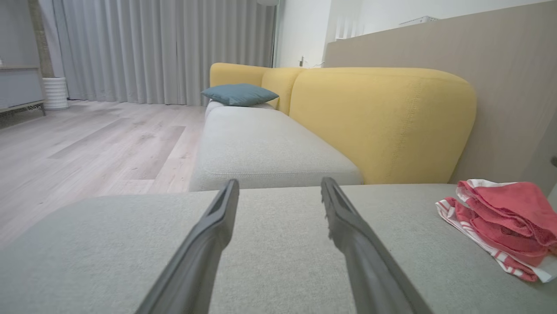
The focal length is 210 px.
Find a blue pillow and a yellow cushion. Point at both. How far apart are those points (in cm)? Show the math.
Blue pillow: at (244, 95), depth ~ 163.9 cm
Yellow cushion: at (391, 114), depth ~ 66.4 cm
Difference in the image plane ~ 72.7 cm
Depth difference = 163.9 - 66.4 = 97.5 cm
Straight-line distance = sqrt(difference in the image plane**2 + depth difference**2) = sqrt(72.7**2 + 97.5**2) = 121.6 cm
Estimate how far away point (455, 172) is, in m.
0.763
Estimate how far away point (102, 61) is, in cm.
292.5
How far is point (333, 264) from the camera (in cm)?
27.6
